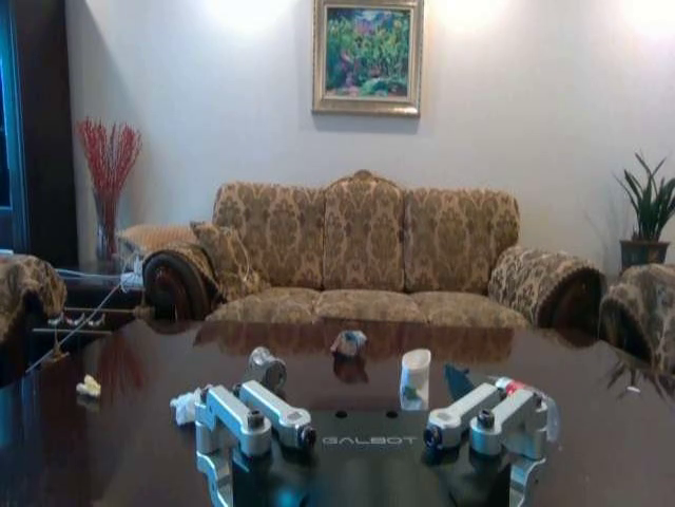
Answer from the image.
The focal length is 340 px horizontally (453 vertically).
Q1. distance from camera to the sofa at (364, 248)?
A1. Judging by eye, the sofa at (364, 248) is 2.21 metres from the camera.

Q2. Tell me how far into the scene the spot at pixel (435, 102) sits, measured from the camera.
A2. From where the picture was taken, the spot at pixel (435, 102) is about 2.47 metres away.

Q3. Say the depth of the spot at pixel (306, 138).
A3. The estimated depth of the spot at pixel (306, 138) from the camera is 2.50 metres.

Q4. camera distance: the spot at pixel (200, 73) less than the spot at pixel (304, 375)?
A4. No.

